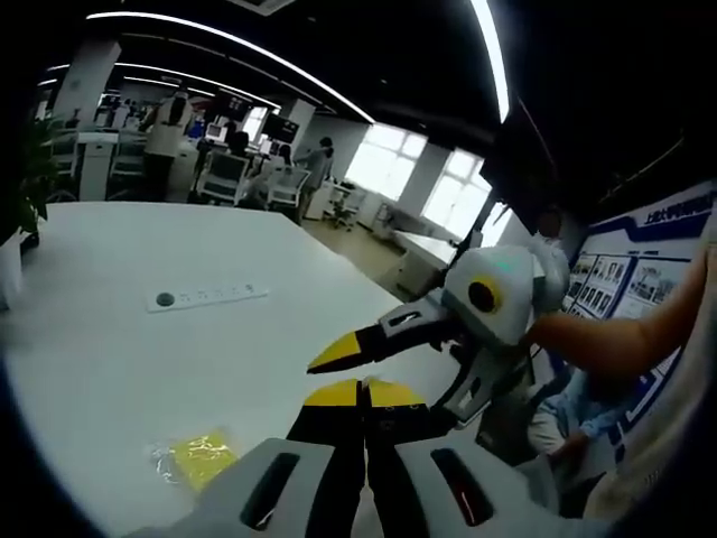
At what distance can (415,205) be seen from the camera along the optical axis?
4.87 metres

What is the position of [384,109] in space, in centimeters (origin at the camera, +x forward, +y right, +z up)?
(424.7, 47.5, 344.9)

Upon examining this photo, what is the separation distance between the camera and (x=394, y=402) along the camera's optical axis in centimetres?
7.8

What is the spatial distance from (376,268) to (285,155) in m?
2.13

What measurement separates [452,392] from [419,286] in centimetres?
298.7

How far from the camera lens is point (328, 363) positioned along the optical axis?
0.566 ft

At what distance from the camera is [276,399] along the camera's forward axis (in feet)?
1.00

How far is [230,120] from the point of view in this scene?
7.911 ft

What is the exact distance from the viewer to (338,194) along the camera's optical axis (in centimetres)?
460.9

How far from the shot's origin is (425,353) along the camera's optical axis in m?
0.60

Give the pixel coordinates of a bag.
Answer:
(193, 460)

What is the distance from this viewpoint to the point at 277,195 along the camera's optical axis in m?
2.83

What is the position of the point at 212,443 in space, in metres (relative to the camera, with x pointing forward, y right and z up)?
(0.167, -0.165, -0.190)

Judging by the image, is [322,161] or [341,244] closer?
[322,161]

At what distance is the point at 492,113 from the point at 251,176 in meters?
3.81

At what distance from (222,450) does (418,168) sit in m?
5.37

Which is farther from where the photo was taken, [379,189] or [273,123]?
[379,189]

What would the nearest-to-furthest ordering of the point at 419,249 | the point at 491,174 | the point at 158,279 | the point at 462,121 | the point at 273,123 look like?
the point at 158,279 → the point at 491,174 → the point at 419,249 → the point at 273,123 → the point at 462,121

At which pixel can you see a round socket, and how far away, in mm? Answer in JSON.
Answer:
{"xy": [207, 296], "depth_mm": 420}
